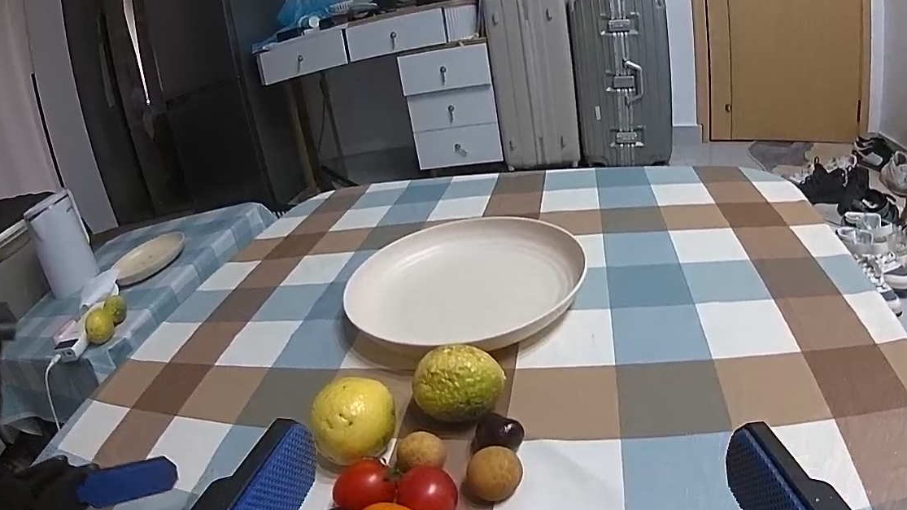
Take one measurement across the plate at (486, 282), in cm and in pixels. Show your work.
Real size: about 19.4 cm
Opposite edges: (347, 283), (581, 283)
Size in the image = 581 - 347 = 234 px
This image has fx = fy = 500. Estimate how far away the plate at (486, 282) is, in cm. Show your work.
Distance from the camera = focal length * real size / size in the image = 500 * 19.4 / 234 = 41.5 cm
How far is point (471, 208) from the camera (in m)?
0.581
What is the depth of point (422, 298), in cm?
41.0
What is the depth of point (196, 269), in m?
0.799
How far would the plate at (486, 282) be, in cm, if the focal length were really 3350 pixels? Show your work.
Distance from the camera = focal length * real size / size in the image = 3350 * 19.4 / 234 = 277.7 cm
